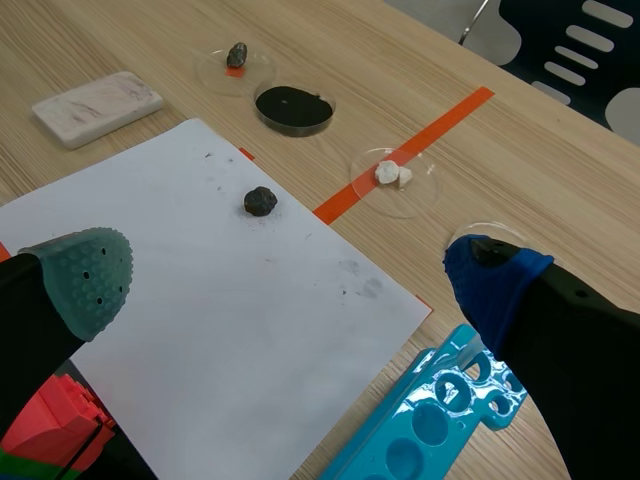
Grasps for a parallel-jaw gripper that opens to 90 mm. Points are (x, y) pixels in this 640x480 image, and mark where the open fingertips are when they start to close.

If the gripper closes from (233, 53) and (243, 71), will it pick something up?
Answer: Yes

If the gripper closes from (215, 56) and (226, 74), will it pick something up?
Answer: No

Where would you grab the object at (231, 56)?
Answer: [[219, 67], [253, 53]]

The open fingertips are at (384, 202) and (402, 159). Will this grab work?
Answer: Yes

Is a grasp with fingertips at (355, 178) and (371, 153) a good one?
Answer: No

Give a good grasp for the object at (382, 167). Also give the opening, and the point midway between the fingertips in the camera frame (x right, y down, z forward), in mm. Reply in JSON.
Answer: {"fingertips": [[368, 174], [413, 178]], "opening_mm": 46, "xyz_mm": [64, -61, 388]}

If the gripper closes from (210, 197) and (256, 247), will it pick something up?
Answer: No

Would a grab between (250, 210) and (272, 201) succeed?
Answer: No

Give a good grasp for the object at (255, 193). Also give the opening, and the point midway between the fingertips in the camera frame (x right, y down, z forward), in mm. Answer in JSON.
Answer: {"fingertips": [[228, 193], [293, 217]], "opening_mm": 63, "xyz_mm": [-58, -29, 346]}

